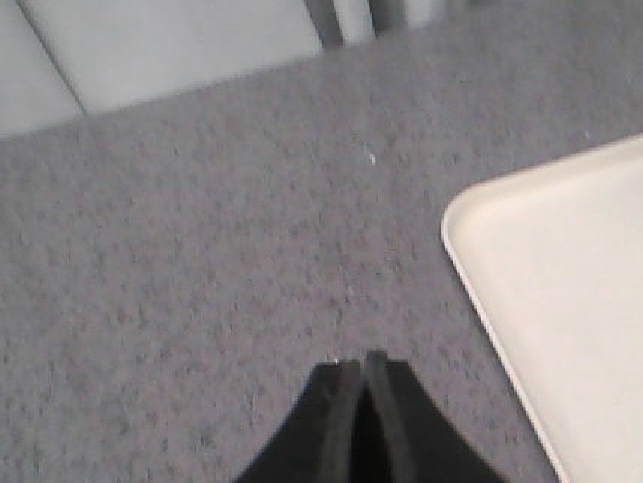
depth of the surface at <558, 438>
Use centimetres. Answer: Roughly 32.2 centimetres from the viewpoint.
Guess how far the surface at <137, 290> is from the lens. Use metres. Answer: 0.444 metres, roughly.
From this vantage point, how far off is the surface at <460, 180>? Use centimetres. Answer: The camera is 45.6 centimetres from the surface at <460, 180>.
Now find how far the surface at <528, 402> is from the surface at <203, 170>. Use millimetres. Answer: ~283 millimetres
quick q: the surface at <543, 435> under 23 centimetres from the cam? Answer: no
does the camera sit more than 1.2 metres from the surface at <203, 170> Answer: no
